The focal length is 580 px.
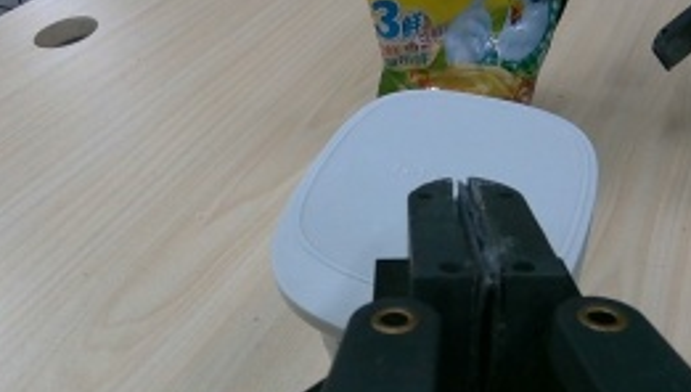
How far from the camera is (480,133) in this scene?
16.0 centimetres

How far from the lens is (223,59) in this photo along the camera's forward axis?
431 mm

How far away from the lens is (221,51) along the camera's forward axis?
440 millimetres

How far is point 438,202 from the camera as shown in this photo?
4.25 inches

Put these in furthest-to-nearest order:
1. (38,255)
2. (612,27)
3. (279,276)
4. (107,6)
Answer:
(107,6) > (612,27) > (38,255) > (279,276)

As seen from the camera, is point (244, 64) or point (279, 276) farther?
point (244, 64)

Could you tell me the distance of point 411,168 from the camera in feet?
0.508

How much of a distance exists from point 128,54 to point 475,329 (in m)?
0.434

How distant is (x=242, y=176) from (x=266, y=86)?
0.293 feet

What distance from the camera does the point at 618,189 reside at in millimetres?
288

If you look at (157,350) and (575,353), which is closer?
(575,353)

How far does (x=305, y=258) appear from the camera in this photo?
0.454 ft

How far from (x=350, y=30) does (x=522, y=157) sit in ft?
1.030

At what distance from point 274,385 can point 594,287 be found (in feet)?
0.479

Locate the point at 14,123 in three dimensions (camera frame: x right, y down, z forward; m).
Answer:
(-0.218, -0.049, 0.408)

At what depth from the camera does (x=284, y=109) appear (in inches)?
14.86

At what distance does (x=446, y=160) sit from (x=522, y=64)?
0.533 ft

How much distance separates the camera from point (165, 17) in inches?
19.39

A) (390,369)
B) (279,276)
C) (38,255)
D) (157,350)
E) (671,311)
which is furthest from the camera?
(38,255)

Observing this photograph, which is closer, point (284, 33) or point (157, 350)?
point (157, 350)

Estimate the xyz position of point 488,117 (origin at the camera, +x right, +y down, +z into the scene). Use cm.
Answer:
(4.2, -2.3, 16.4)

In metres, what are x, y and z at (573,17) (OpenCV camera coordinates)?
(0.171, -0.134, 0.411)
